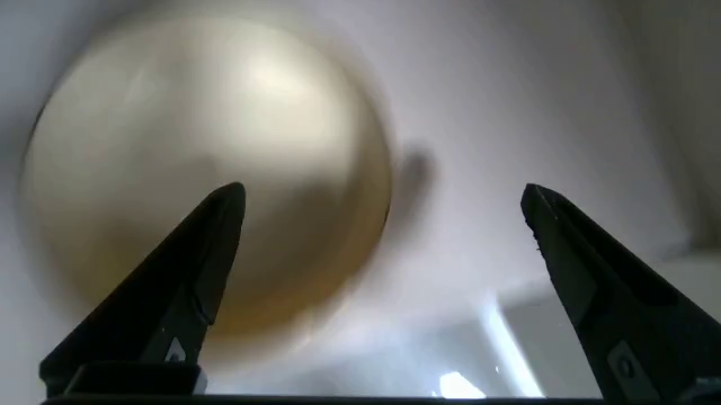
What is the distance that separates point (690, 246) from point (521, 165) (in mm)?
100

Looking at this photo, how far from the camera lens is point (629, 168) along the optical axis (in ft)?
0.632

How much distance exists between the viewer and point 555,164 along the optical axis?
0.629 feet

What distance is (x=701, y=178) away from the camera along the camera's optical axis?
0.191 meters

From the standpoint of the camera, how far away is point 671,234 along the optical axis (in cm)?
19.2

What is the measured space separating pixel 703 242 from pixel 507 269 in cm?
10.5

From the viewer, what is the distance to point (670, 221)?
192 millimetres

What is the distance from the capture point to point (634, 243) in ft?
0.623

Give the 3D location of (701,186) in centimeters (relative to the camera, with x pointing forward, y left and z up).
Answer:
(19.2, -18.0, 0.8)

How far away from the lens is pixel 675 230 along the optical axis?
192 mm

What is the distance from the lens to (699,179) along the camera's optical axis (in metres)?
0.192

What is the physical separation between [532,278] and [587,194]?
0.174 feet

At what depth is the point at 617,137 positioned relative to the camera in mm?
194

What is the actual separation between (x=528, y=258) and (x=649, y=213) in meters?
0.068

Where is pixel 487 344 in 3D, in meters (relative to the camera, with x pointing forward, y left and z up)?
(0.559, -0.195, -0.218)

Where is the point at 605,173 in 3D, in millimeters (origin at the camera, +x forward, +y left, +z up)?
(192, -129, 15)
